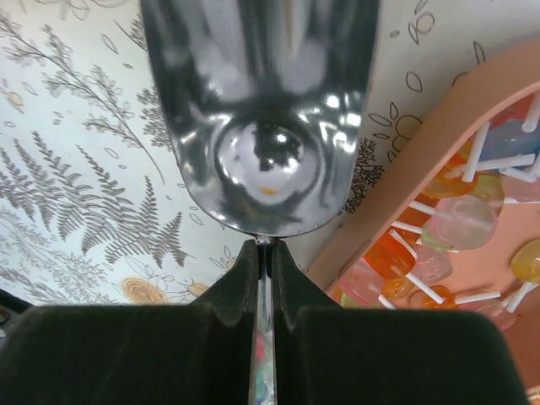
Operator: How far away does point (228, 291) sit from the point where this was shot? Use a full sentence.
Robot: The camera's distance to point (228, 291) comes out to 3.5 inches.
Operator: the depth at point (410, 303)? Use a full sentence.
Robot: The distance between the lens and point (410, 303) is 6.9 inches.
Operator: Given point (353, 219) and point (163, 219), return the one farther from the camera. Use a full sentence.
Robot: Ranking point (353, 219) and point (163, 219) by depth, the farther comes out as point (163, 219).
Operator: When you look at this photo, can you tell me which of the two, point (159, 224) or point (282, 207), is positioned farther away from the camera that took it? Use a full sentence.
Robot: Comparing point (282, 207) and point (159, 224), the more distant object is point (159, 224).
